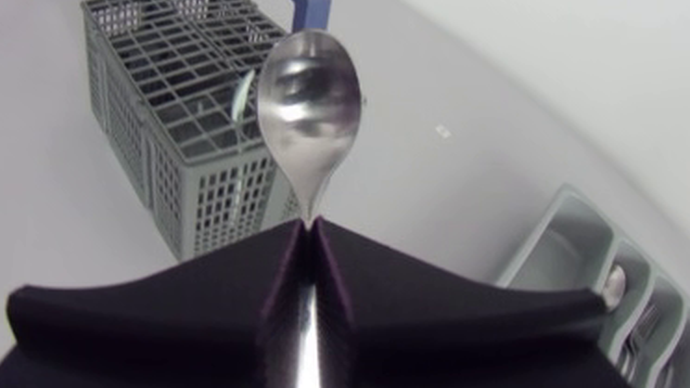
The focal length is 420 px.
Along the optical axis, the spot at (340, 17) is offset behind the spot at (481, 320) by 0.61 m.
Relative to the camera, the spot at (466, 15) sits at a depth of 0.71 m.
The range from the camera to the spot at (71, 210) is 0.29 m.
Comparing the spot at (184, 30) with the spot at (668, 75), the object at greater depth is the spot at (668, 75).
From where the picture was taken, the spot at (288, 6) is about 0.63 m away.
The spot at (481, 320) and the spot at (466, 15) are 0.77 m apart.
